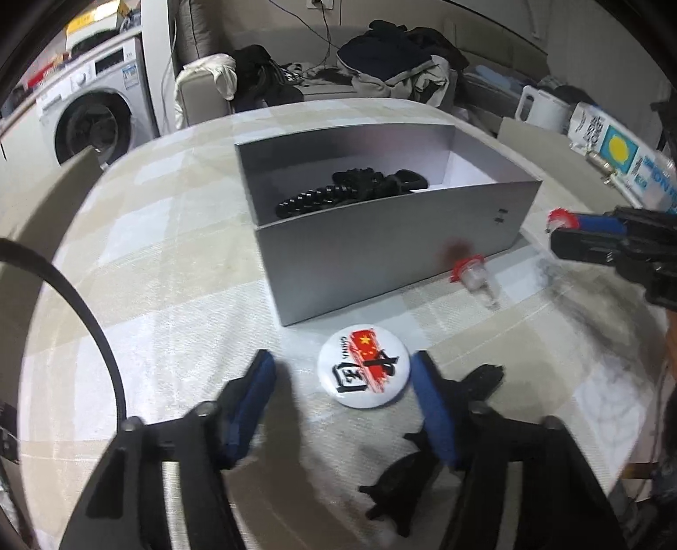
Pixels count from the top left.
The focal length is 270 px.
If you measured from the camera, would pixel column 430, row 176 or pixel column 296, row 91 be closer? Tell me briefly.
=> Pixel column 430, row 176 is closer.
If you measured from the camera, would pixel column 543, row 207 or pixel column 402, row 118 be closer? Tell me briefly.
=> Pixel column 543, row 207 is closer.
If you measured from the camera, would pixel column 120, row 331 or pixel column 448, row 392 be closer? Tell me briefly.
=> Pixel column 448, row 392 is closer.
